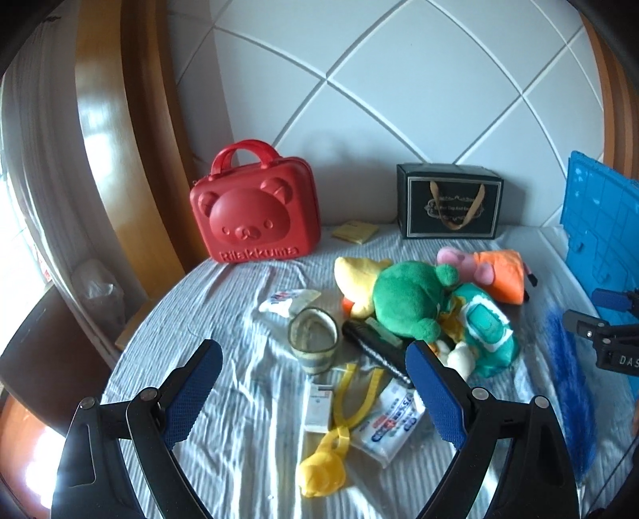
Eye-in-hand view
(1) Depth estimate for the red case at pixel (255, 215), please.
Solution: Around 51.2 cm.
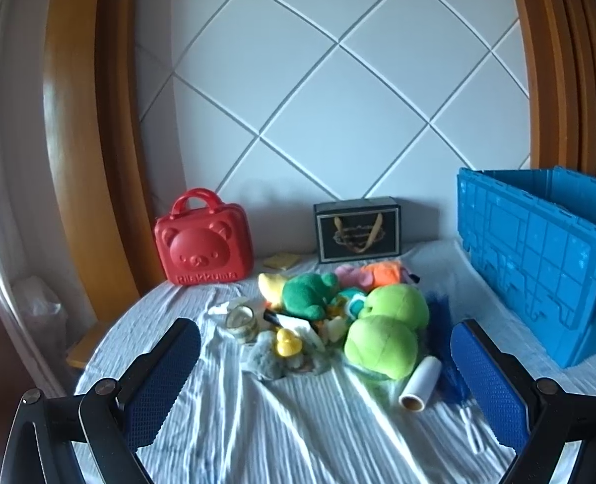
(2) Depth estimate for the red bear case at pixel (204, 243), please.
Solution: Around 88.8 cm.
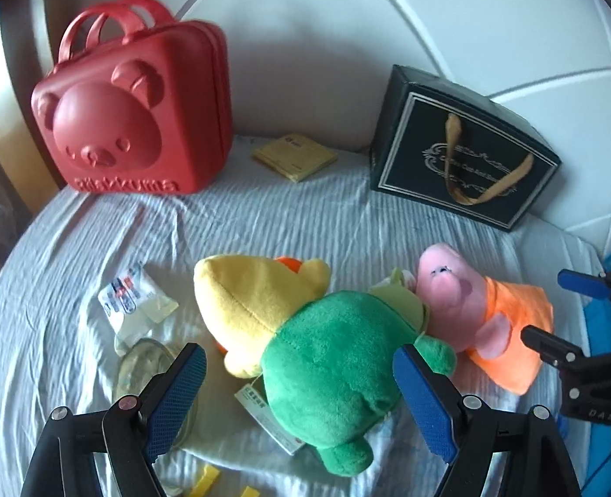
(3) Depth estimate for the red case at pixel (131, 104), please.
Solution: Around 21.4 cm.
